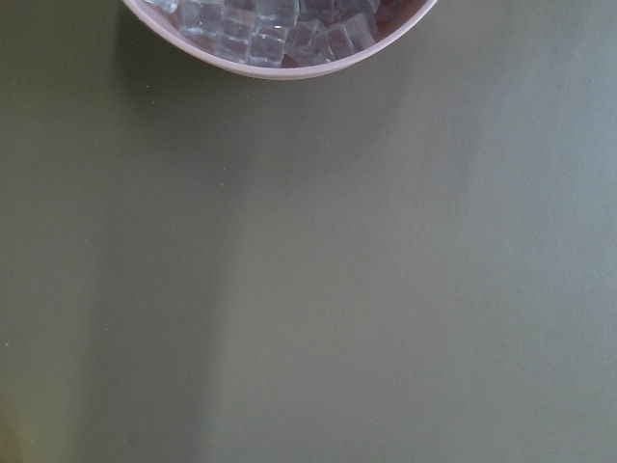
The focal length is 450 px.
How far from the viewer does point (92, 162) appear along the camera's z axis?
312 millimetres

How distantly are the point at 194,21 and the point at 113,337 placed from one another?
0.722 feet

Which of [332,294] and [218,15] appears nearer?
[218,15]

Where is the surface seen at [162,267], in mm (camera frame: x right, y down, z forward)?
(-105, 27, 318)

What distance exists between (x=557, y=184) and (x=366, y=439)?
234mm

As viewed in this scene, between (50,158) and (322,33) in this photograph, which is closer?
(322,33)

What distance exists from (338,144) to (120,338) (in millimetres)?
209

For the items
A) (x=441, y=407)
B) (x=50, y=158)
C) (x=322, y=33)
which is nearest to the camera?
(x=322, y=33)

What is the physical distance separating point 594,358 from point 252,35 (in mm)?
334

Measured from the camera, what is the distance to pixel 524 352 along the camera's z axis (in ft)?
1.090

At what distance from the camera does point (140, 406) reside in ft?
1.063

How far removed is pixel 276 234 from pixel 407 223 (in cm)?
9.5

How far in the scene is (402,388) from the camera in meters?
0.330

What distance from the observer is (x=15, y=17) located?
30.3cm

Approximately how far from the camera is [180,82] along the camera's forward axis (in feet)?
1.018

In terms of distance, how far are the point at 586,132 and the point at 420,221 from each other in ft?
0.449

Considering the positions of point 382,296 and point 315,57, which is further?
point 382,296

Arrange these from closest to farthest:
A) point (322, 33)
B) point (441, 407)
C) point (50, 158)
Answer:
point (322, 33) → point (50, 158) → point (441, 407)

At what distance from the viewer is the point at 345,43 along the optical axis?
25.1cm

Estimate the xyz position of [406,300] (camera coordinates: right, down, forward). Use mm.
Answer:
(71, 52, 326)

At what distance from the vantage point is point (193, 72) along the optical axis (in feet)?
1.018

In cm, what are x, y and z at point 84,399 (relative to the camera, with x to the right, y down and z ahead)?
(-16.3, 12.3, 32.2)

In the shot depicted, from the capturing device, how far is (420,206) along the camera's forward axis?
32.2cm
